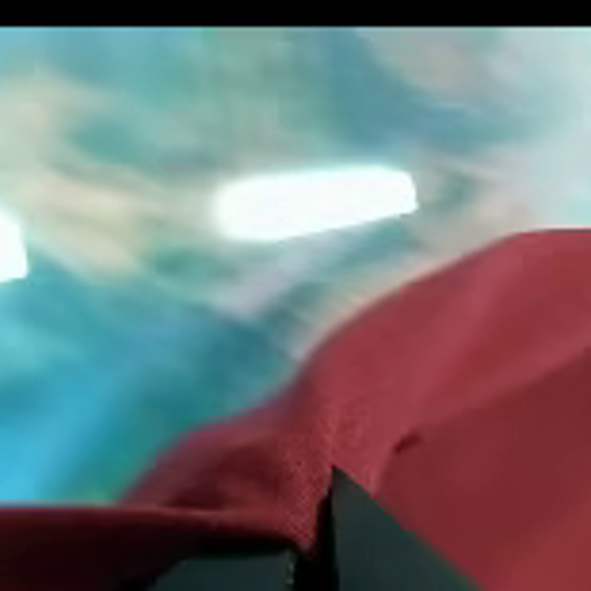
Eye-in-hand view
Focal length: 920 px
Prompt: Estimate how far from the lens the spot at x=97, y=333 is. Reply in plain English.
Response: Estimated at 35.5 centimetres.

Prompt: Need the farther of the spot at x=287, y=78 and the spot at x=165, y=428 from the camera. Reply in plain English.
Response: That's the spot at x=287, y=78.

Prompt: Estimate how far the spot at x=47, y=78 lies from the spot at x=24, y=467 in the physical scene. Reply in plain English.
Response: 14.9 centimetres or so.

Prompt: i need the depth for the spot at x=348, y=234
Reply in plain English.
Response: About 47.8 centimetres.

